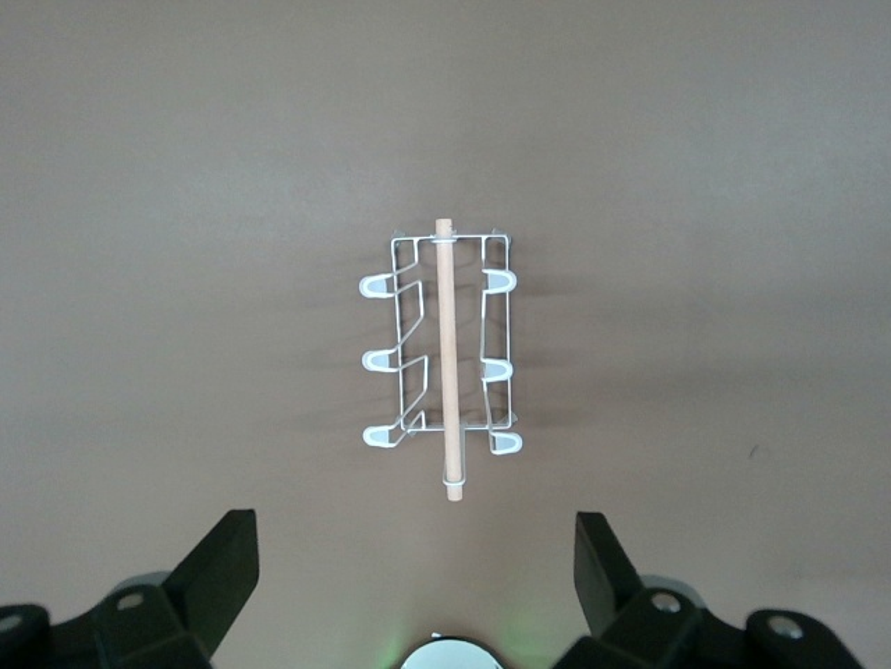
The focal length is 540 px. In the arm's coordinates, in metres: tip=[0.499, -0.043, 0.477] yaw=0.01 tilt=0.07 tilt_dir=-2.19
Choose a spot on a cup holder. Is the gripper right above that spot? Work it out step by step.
Cup holder: pixel (443, 350)
Going straight down, the gripper lands at: (452, 362)
Offset right in the image ≈ -0.008 m
Offset up in the image ≈ 0.010 m
Image right, in the arm's axes = (cos(yaw), sin(yaw)) = (cos(0.01), sin(0.01)) = (1.000, 0.010)
Image up, in the arm's axes = (-sin(yaw), cos(yaw)) = (-0.010, 1.000)
Move = offset right × image right + offset up × image up = -0.008 × (1.000, 0.010) + 0.010 × (-0.010, 1.000) = (-0.008, 0.010) m
New position = tip + move = (0.499, -0.043) + (-0.008, 0.010) = (0.491, -0.033) m
Distance to move = √((-0.008)² + 0.010²) = 0.013 m
Lined up (within 0.02 m)? 0.013 < 0.02, so yes
